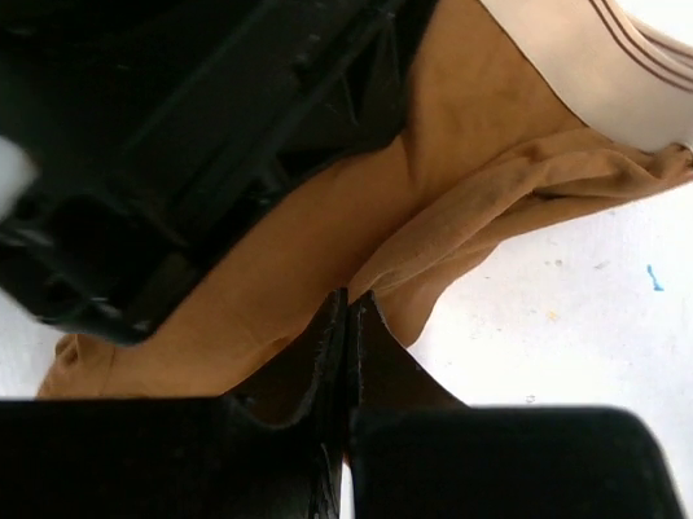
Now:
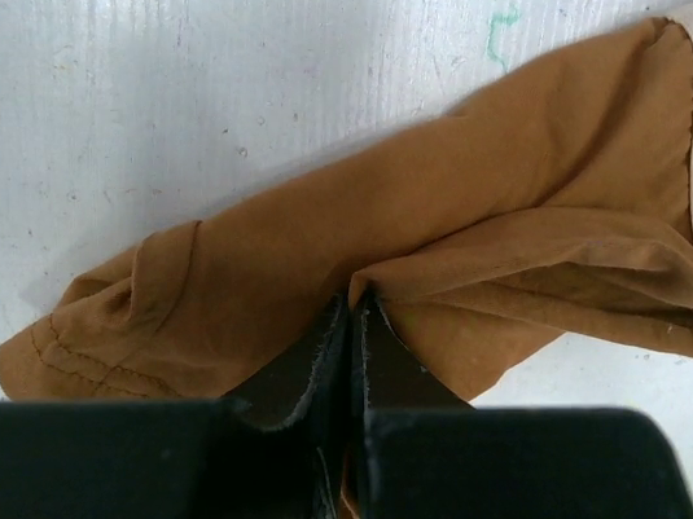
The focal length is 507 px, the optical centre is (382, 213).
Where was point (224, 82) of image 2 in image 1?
hidden
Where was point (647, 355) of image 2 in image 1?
[558, 260]
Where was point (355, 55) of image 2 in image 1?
hidden
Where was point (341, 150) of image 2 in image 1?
hidden
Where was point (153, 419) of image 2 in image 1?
on the gripper
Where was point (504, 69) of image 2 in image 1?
hidden
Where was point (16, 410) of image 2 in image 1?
on the gripper
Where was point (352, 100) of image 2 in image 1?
hidden
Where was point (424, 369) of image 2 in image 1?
on the gripper
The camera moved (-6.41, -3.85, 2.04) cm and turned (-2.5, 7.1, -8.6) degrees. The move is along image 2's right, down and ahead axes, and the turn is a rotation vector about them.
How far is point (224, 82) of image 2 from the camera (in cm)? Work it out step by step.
Same point in image 1: hidden, so can't triangulate
Estimated depth ≈ 12.1 cm
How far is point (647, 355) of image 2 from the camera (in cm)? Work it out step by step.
Same point in image 1: (558, 260)
Lens distortion: small
Corrected for the turn = (558, 260) rotated by (2.5, -7.1, 8.6) degrees = (483, 257)
Disparity in x = 483 − 647 = -164 px
Pixels from centre = 483 − 382 = 101 px
Depth = (focal length × move right − pixels from centre × move ahead) / disparity = (507 × (-6.41) − 101 × 2.04) / (-164) = (-3249.87 − 206.04) / (-164) = -3455.91 / (-164) = 21.1 cm
